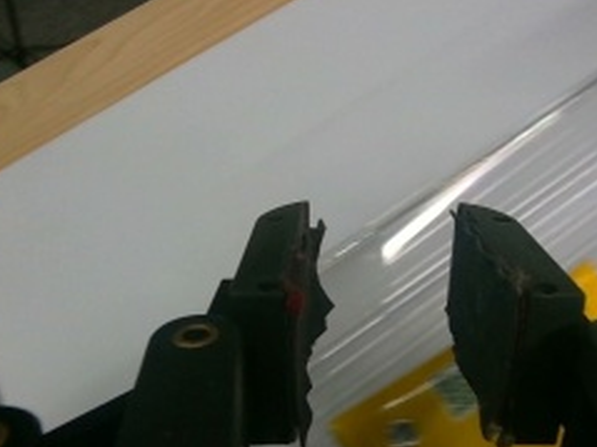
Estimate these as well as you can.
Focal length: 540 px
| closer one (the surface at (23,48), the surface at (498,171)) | surface at (498,171) |
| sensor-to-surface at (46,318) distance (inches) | 10.3 |
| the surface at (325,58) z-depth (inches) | 11.7 |
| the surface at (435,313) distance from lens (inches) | 8.9 |
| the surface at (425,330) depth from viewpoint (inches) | 8.8 |
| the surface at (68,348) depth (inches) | 9.9 |
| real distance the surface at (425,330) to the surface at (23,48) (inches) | 55.5 |
